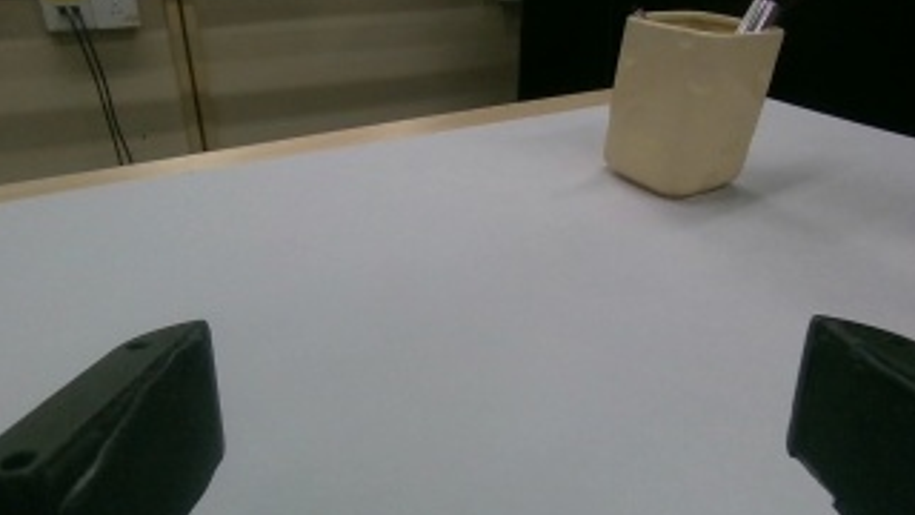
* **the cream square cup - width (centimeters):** 9.8
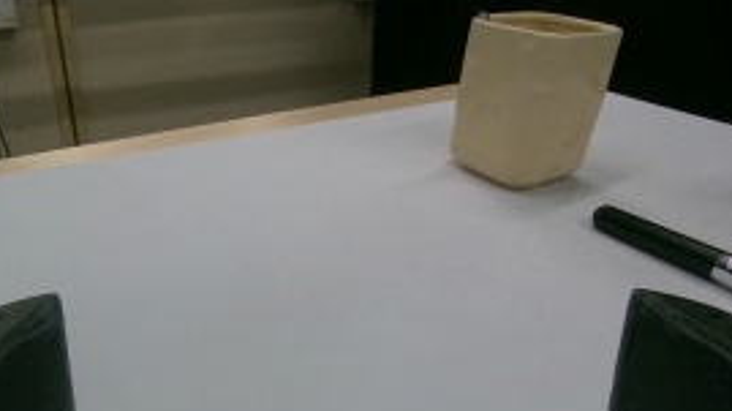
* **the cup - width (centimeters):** 10.0
